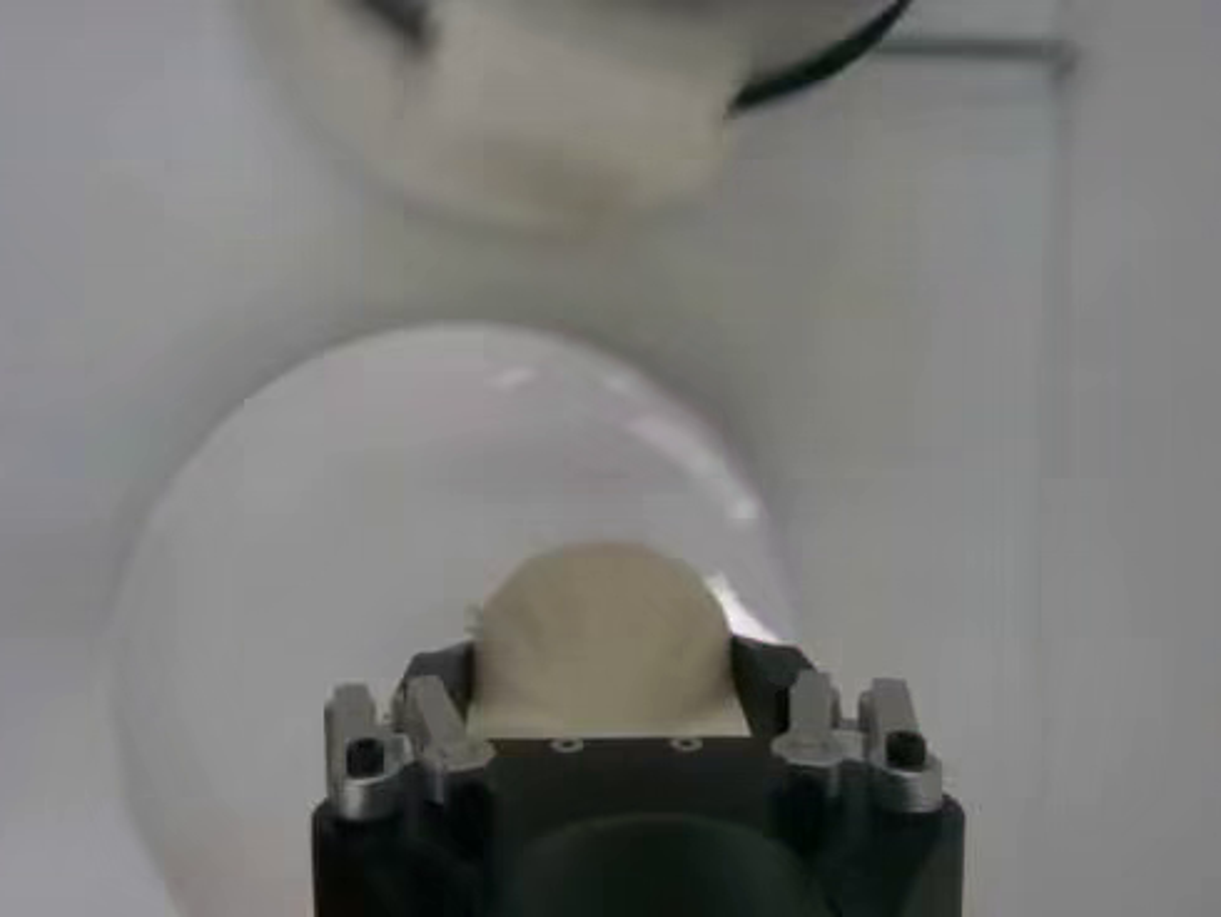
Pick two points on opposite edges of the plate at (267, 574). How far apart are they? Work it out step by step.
Physical size: about 29.0 cm
Edges: (120, 748), (689, 414)
Size in pixels = sqrt((689 - 120)^2 + (748 - 414)^2) = 660 px
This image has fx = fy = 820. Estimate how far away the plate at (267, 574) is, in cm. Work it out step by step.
Depth = focal length * physical size / size in pixels = 820 * 29.0 / 660 = 36.0 cm
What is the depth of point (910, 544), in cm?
46.0
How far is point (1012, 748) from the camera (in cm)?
47.6
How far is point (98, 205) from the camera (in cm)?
35.9
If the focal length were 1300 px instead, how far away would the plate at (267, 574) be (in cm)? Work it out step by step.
Depth = focal length * physical size / size in pixels = 1300 * 29.0 / 660 = 57.1 cm
